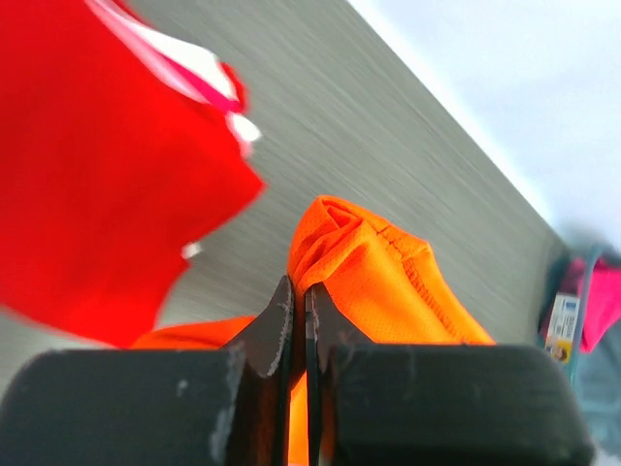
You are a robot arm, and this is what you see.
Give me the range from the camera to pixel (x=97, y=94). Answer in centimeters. about 27.3 centimetres
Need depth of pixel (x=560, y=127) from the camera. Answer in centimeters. about 55.3 centimetres
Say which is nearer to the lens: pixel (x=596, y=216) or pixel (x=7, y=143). pixel (x=7, y=143)
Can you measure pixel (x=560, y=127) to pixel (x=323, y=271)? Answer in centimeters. about 57.9 centimetres
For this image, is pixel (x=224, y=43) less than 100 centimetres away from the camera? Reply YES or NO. YES
